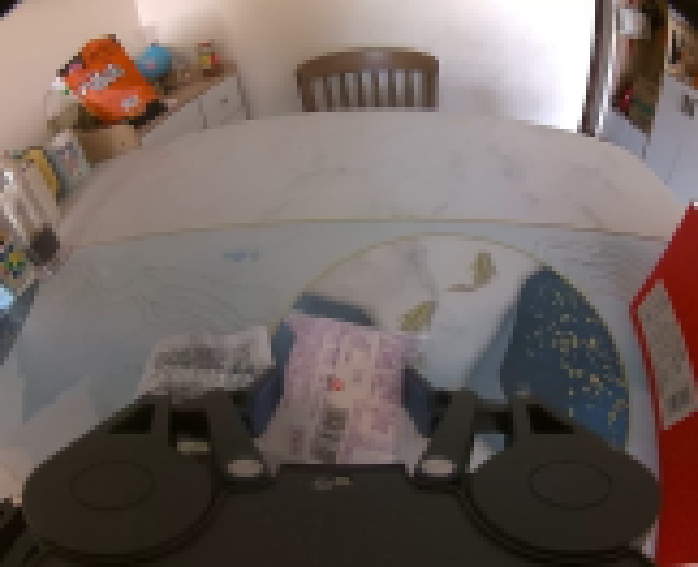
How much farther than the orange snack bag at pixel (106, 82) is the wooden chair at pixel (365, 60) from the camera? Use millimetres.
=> 366 mm
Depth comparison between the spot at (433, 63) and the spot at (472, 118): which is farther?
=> the spot at (433, 63)
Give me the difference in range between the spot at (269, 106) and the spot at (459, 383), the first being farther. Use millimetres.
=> 846 mm
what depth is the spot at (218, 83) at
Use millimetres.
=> 812 mm
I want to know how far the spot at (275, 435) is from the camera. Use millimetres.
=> 120 mm
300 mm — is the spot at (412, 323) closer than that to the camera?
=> yes
